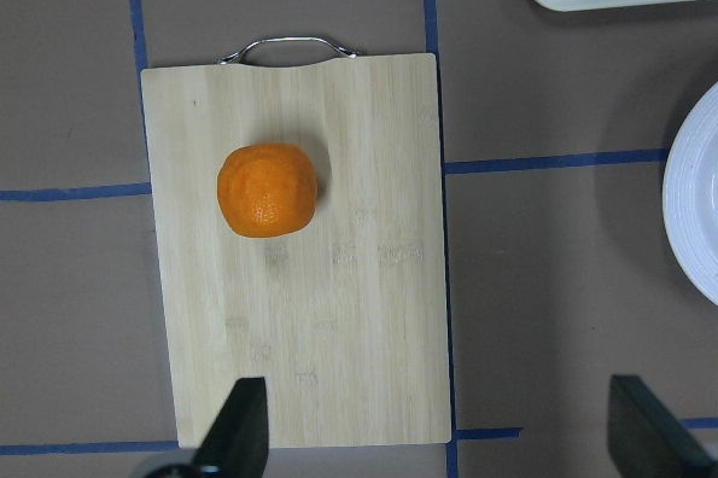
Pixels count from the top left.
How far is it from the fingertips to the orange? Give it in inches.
10.2
